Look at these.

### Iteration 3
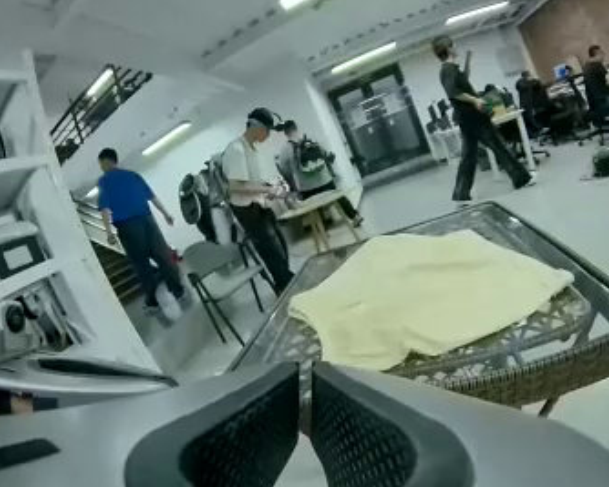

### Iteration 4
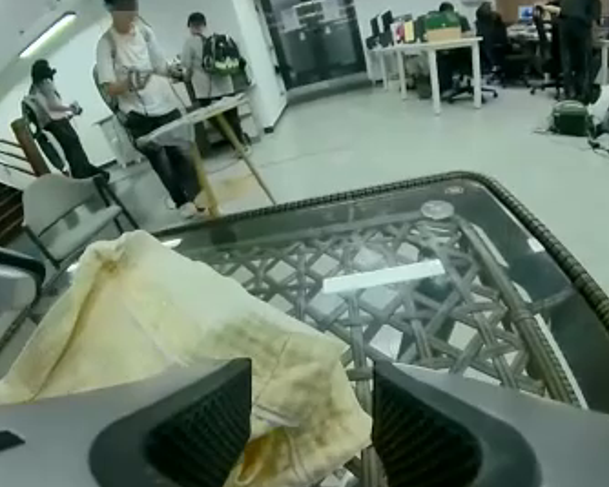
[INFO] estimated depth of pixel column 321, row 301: 0.21 meters
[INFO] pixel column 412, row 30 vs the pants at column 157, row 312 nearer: the pants at column 157, row 312
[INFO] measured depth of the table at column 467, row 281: 0.19 meters
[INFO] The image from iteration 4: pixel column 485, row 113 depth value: 2.40 meters
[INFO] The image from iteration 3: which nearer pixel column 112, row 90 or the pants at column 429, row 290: the pants at column 429, row 290
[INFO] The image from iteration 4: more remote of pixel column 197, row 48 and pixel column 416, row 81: pixel column 416, row 81
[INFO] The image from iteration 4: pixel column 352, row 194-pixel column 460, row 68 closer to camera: pixel column 352, row 194
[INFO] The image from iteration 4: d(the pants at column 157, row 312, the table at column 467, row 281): 0.23 meters
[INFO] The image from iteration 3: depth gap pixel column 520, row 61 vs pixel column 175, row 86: 0.82 meters
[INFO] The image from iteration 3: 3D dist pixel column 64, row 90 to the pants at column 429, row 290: 6.19 meters
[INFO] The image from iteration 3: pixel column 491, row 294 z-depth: 0.37 meters
